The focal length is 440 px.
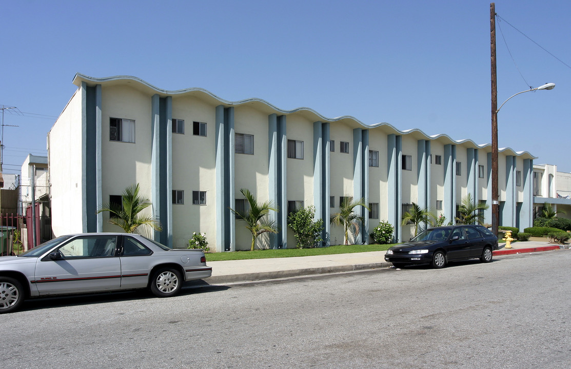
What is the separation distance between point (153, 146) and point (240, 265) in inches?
271

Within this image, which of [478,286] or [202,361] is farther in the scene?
[478,286]

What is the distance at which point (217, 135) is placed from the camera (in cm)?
2019

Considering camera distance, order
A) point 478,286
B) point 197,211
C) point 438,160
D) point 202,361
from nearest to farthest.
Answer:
point 202,361, point 478,286, point 197,211, point 438,160

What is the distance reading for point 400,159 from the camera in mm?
27594

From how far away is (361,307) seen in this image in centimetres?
842

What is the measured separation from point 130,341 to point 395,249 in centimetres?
1057

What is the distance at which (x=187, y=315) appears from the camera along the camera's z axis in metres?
7.84

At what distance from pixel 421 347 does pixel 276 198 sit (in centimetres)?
1602

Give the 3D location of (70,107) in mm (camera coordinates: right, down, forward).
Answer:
(-9116, -3253, 18812)

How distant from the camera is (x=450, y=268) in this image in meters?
14.7

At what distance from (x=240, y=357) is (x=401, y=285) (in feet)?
21.8

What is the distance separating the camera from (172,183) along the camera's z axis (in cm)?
1880

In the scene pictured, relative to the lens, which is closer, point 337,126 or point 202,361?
point 202,361

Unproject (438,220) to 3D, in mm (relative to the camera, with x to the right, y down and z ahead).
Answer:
(10271, 2422, 29703)

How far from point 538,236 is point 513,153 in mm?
7755

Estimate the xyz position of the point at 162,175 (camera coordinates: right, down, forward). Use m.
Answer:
(-5.11, -0.40, 18.48)

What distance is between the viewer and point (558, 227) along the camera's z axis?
37.5 m

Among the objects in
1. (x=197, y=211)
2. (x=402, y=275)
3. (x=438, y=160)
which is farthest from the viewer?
(x=438, y=160)

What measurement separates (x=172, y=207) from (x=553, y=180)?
1681 inches

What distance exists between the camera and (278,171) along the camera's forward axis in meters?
22.0

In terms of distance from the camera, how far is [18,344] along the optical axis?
20.0ft
